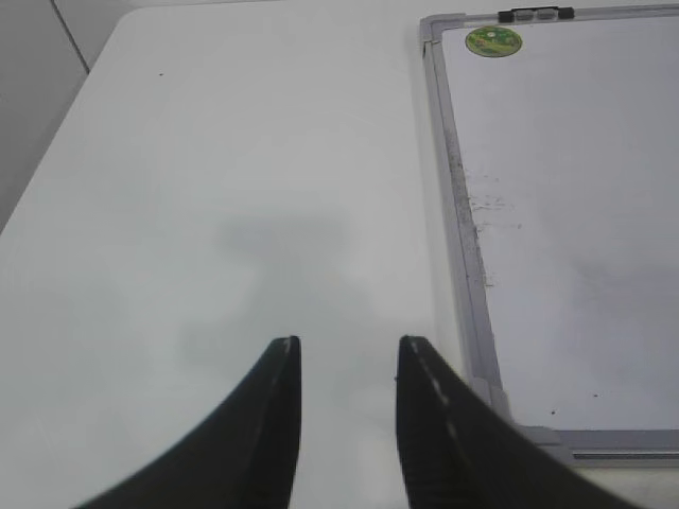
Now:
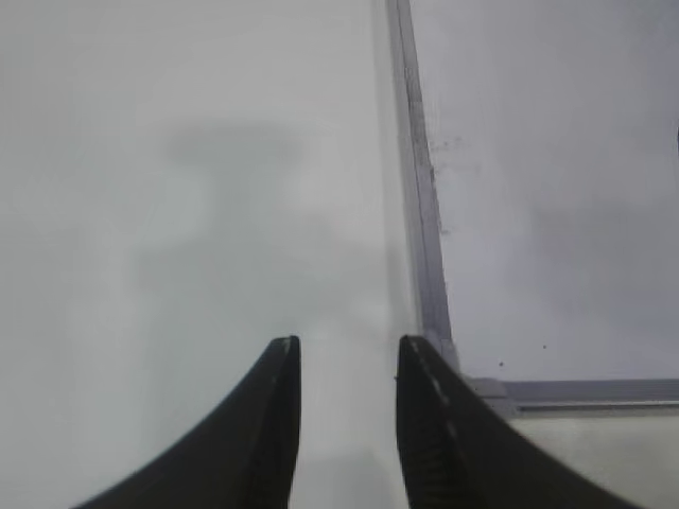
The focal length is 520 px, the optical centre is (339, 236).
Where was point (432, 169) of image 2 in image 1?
[475, 227]
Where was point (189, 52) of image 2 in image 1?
[251, 134]
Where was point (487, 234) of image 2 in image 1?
[532, 287]
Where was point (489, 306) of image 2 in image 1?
[538, 356]
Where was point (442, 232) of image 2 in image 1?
[487, 286]
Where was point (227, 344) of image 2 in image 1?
hidden
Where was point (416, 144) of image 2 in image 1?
[458, 206]
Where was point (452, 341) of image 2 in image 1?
[502, 389]
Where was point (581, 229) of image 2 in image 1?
[627, 281]
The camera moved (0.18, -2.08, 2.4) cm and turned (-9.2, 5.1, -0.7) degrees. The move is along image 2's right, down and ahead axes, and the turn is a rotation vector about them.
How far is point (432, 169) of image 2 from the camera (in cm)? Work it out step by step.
In image 1: (475, 227)
Lens distortion: small
With the camera's turn undone = (475, 227) rotated by (9.2, -5.1, 0.7) degrees = (429, 145)
Shift in y = 145 − 169 = -24 px
Pixels from centre = 145 − 236 = -91 px
Depth = (focal length × move down − pixels from centre × move ahead) ÷ shift = (520 × (-2.08) − (-91) × 2.4) ÷ (-24) = (-1081.6 − (-218.4)) ÷ (-24) = -863.2 ÷ (-24) = 36.0 cm
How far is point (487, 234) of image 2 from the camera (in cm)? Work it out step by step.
In image 1: (532, 287)
Lens distortion: small
With the camera's turn undone = (532, 287) rotated by (9.2, -5.1, 0.7) degrees = (480, 205)
Shift in y = 205 − 234 = -29 px
Pixels from centre = 205 − 236 = -31 px
Depth = (focal length × move down − pixels from centre × move ahead) ÷ shift = (520 × (-2.08) − (-31) × 2.4) ÷ (-29) = (-1081.6 − (-74.4)) ÷ (-29) = -1007.2 ÷ (-29) = 34.7 cm
